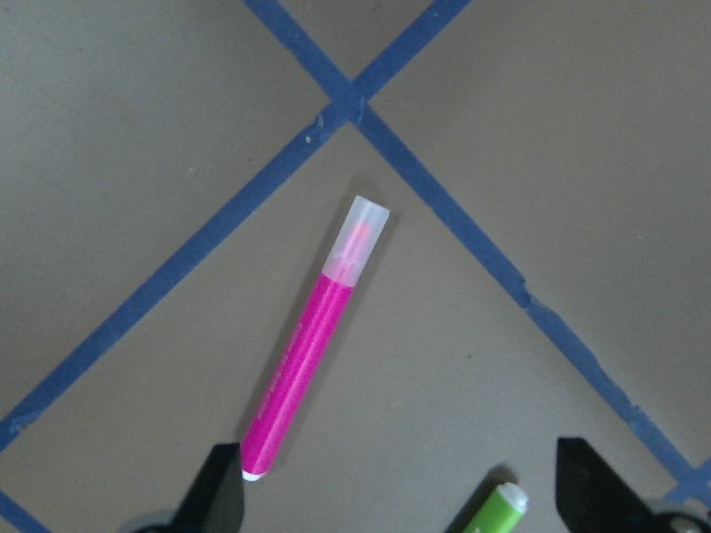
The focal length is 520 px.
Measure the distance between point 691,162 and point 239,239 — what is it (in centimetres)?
19.2

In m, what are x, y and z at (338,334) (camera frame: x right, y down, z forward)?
(-0.009, 0.030, 0.226)

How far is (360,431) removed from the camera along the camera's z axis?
234 mm

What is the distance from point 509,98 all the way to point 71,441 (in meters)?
0.241

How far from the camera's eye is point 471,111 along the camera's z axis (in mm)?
210

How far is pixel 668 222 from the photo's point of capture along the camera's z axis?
0.220 meters

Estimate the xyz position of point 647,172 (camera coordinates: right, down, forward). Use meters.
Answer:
(0.121, -0.039, 0.216)

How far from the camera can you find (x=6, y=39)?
0.200m

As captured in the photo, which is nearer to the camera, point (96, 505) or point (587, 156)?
point (587, 156)

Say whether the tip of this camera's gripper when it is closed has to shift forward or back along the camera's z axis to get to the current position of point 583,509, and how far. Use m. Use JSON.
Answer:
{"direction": "back", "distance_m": 0.032}

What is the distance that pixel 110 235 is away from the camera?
215mm

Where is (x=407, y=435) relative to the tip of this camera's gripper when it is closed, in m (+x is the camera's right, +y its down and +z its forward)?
(0.011, 0.019, 0.075)

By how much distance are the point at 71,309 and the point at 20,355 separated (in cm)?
3.2

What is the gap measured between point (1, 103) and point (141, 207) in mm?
67

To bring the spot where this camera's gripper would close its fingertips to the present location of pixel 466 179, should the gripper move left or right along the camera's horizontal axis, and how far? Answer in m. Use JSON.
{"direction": "right", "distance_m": 0.033}

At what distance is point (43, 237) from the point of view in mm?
214

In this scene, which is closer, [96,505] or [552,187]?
[552,187]

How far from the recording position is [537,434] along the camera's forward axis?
23.6 centimetres

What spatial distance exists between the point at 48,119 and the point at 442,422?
210 mm

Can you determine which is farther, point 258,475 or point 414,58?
point 258,475

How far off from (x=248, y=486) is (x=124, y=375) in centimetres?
7.5

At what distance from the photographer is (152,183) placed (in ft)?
0.695

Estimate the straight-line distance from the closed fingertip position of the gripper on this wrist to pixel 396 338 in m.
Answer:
0.072

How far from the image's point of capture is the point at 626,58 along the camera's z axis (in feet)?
0.681

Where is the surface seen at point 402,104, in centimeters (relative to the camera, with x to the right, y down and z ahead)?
(1.8, -6.5, 20.9)
